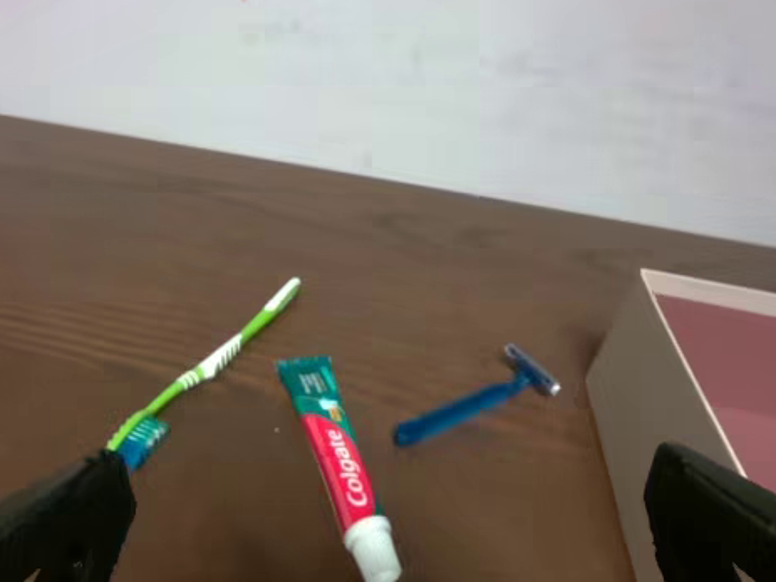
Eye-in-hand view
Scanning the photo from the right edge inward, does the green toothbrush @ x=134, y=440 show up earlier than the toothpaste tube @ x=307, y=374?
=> no
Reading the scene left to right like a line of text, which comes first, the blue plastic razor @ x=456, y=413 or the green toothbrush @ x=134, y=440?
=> the green toothbrush
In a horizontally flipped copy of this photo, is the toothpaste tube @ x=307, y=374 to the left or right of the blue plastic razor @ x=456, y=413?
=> right
